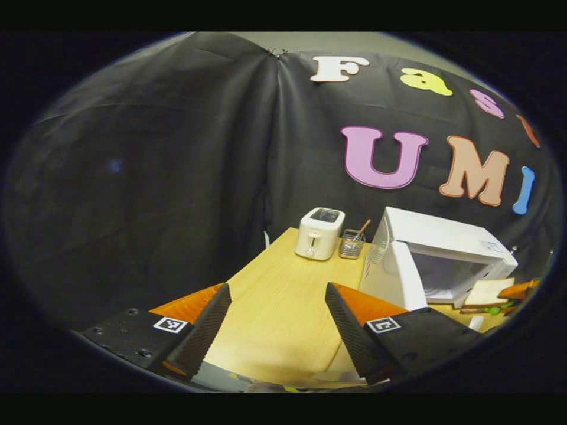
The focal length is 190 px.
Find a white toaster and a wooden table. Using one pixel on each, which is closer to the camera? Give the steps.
White toaster: pixel (319, 234), depth: about 58.2 cm
Wooden table: pixel (280, 295), depth: about 46.8 cm
Compare the depths: 46.8 < 58.2
Closer to the camera: wooden table
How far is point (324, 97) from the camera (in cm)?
64.1
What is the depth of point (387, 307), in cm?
9.1
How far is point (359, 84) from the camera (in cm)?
55.0
